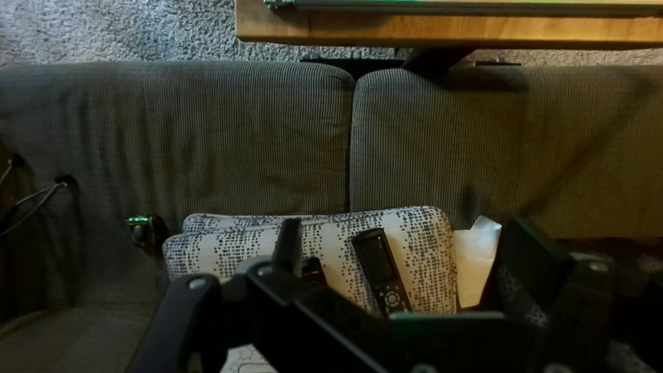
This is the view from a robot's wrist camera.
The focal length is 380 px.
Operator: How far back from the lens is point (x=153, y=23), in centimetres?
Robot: ~124.2 centimetres
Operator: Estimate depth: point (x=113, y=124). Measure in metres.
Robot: ~0.859 metres
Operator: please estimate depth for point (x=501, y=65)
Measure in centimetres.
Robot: ~84.2 centimetres
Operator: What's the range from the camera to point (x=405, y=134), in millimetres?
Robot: ~792 millimetres
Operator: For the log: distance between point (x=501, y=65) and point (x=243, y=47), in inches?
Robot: ~31.3 inches
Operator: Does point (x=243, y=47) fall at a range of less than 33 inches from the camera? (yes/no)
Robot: no
